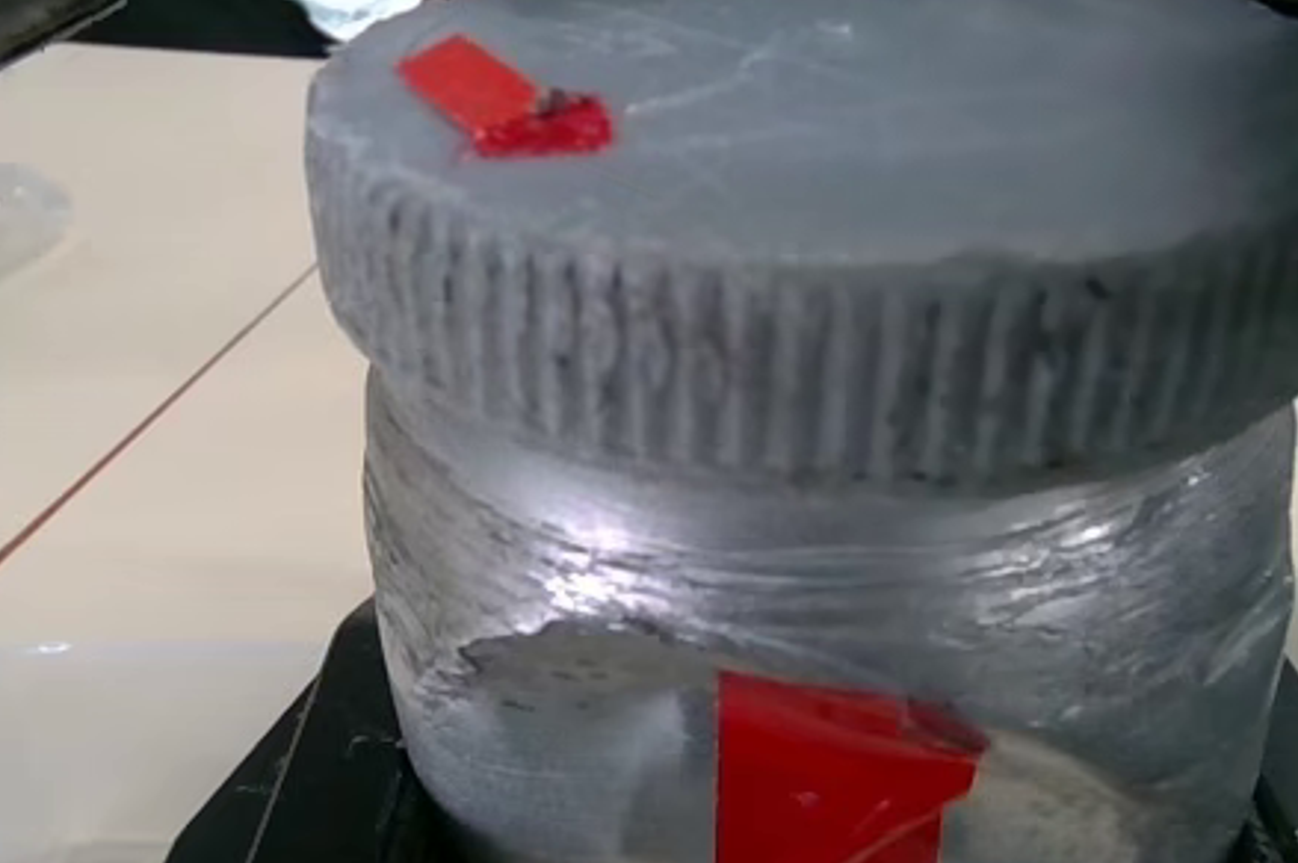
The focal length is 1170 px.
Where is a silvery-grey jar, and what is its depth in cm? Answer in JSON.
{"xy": [835, 823], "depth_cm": 5.6}
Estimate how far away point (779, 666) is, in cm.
5.3
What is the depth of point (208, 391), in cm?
34.2
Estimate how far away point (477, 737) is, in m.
0.06
